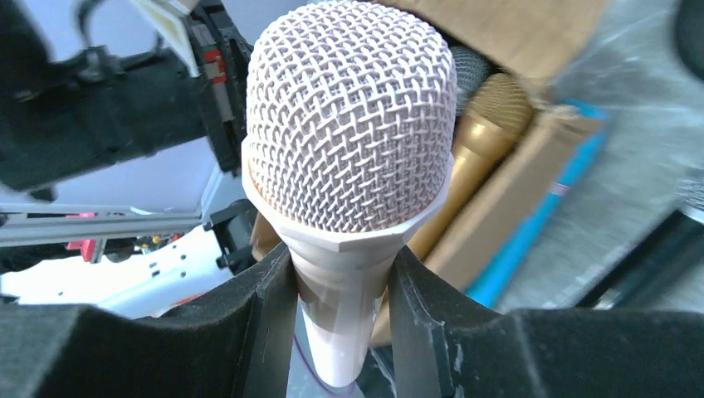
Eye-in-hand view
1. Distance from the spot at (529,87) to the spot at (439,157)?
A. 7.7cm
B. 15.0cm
B. 15.0cm
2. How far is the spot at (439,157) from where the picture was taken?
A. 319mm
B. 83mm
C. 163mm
B. 83mm
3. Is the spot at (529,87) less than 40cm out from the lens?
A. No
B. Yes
B. Yes
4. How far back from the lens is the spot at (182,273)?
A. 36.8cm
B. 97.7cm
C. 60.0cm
A. 36.8cm
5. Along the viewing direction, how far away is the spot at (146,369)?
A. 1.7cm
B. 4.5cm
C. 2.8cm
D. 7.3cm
B. 4.5cm
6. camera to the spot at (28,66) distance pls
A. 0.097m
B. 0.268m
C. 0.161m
C. 0.161m
